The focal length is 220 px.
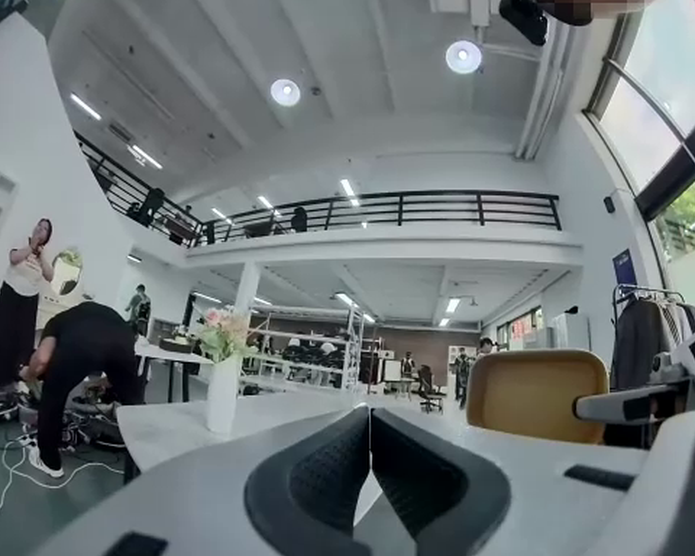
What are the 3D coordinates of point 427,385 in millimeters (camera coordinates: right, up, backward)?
(1848, -2485, -4455)

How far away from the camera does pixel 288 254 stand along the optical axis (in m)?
3.558

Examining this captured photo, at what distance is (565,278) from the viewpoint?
8.340ft

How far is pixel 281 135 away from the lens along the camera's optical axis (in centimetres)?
517.3

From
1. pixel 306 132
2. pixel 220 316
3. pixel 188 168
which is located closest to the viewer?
pixel 220 316

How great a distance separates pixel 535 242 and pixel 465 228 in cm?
97.6

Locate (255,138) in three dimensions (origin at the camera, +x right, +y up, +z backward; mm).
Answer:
(-2521, 3835, -5347)

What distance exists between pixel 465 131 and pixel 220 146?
628.9cm

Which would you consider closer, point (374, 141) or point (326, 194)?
point (374, 141)

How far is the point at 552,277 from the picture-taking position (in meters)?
2.825

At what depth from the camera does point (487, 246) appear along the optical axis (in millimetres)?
2553

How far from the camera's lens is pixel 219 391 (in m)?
0.442

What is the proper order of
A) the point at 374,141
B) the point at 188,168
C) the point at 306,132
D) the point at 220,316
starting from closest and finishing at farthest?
the point at 220,316, the point at 374,141, the point at 306,132, the point at 188,168

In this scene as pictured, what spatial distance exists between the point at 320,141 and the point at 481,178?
11.651 ft

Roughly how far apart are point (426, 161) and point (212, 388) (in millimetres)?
4832

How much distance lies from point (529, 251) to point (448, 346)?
13.308 feet

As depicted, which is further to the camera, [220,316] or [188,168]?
[188,168]

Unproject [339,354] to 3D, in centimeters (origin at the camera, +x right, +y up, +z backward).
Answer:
(-12.1, -106.7, -294.6)

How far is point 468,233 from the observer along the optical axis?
2.626 metres

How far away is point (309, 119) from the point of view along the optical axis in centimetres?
475.6

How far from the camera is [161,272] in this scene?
4.689 metres

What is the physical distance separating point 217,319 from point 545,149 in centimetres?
504.9

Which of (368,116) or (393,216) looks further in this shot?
(368,116)
